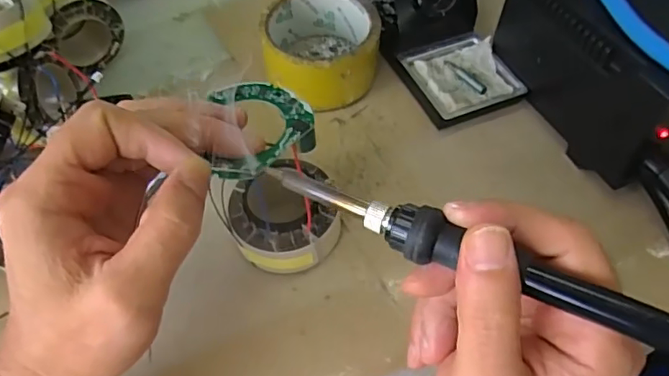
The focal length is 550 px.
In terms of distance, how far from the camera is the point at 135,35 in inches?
17.97

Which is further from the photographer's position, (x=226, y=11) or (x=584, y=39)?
(x=226, y=11)

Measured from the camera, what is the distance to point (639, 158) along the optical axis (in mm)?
330

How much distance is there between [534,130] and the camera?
1.279 feet

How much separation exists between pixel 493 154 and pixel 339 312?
154 millimetres

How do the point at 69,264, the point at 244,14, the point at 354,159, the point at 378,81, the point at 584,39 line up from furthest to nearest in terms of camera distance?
1. the point at 244,14
2. the point at 378,81
3. the point at 354,159
4. the point at 584,39
5. the point at 69,264

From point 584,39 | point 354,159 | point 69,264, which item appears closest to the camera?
point 69,264

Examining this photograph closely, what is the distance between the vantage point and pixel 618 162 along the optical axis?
338 mm

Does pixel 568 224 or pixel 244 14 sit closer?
pixel 568 224

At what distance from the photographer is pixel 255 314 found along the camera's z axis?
31.8 centimetres

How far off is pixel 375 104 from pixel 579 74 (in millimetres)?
138

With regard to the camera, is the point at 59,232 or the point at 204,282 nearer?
the point at 59,232

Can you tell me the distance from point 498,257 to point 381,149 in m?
0.203

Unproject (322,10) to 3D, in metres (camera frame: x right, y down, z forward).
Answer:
(-0.009, -0.139, 0.426)

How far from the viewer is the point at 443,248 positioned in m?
0.209

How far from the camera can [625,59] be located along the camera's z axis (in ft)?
1.017

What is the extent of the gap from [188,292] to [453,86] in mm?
230

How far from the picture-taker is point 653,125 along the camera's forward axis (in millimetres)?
312

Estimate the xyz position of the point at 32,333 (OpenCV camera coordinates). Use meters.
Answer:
(-0.116, 0.056, 0.209)

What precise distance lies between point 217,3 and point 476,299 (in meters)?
0.381

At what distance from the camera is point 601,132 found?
344mm

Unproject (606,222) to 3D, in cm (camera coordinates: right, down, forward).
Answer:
(17.4, 2.2, 35.3)

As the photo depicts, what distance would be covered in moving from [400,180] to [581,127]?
0.122 metres
